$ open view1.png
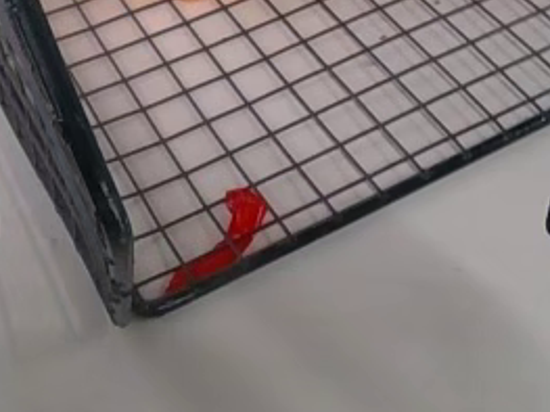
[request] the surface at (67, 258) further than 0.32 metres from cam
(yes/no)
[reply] No
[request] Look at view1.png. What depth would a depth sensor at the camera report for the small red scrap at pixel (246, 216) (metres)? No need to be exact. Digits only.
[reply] 0.20
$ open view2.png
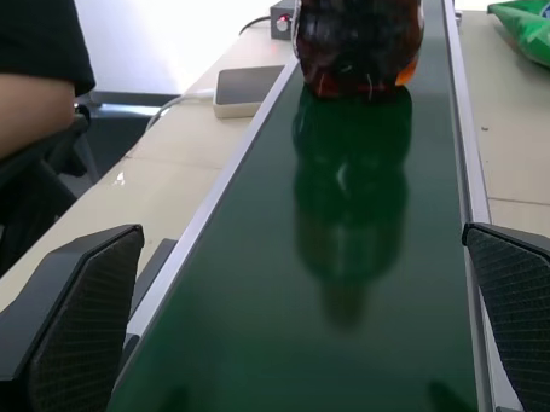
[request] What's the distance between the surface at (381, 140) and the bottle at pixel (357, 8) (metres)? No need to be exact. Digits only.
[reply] 0.06
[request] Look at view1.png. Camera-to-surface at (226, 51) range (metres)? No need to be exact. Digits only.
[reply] 0.23
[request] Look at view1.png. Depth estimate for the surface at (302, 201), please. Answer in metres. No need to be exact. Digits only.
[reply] 0.20
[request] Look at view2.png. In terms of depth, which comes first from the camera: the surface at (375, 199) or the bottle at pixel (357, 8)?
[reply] surface at (375, 199)
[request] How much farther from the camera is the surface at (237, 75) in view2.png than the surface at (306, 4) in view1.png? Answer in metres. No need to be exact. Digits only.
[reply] 0.18
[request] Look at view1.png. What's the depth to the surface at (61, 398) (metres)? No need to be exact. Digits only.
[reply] 0.17
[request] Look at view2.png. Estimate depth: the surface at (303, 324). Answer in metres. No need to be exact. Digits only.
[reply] 0.12
